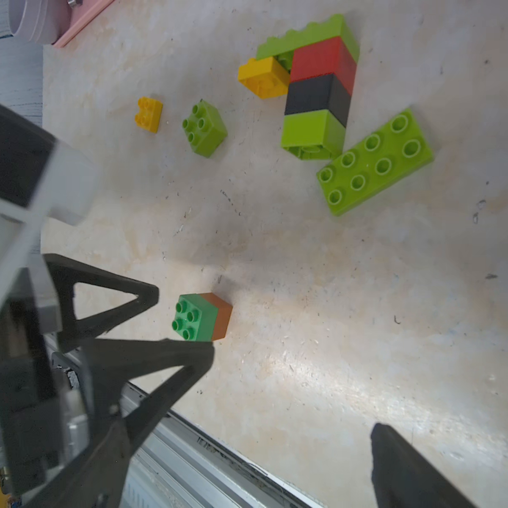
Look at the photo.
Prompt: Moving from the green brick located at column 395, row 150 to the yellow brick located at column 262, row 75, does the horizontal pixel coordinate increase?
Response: no

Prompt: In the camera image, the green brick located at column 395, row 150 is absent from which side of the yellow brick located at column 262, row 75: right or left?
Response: left

